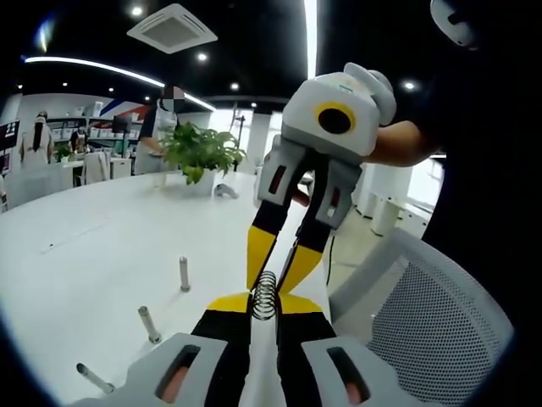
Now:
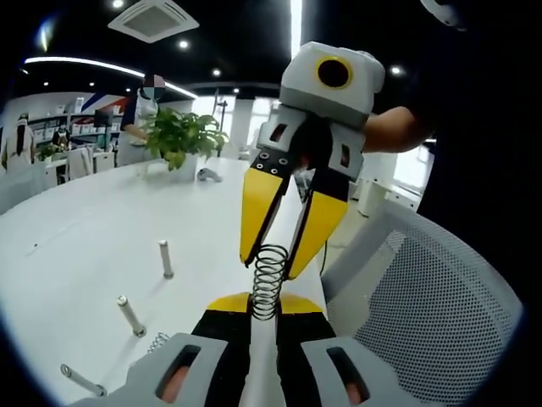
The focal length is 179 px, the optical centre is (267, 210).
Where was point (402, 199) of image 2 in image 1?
[415, 218]
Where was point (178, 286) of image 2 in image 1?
[194, 299]
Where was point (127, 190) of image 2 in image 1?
[145, 200]
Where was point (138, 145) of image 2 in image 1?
[156, 155]
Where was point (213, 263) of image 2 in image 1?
[228, 280]
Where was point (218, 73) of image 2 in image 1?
[237, 87]
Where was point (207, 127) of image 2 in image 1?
[225, 144]
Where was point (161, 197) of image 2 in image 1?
[178, 211]
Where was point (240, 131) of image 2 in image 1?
[256, 146]
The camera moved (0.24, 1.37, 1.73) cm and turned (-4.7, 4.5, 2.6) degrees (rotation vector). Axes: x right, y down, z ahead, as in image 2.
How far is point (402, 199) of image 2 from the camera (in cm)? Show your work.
Same point in image 1: (415, 218)
Lens distortion: too large to triangulate
Depth ≈ 223.9 cm
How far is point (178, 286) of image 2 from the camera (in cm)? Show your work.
Same point in image 1: (194, 299)
Lens distortion: too large to triangulate
Depth ≈ 20.7 cm
